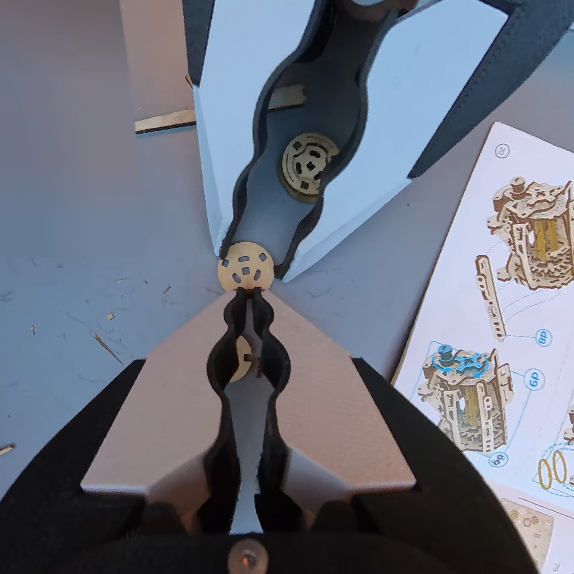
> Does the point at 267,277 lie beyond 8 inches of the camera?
Nope.
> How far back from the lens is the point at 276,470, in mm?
73
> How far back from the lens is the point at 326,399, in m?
0.08
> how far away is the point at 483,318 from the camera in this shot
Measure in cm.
17
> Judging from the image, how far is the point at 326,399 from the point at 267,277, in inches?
3
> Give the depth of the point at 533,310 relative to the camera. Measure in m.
0.17
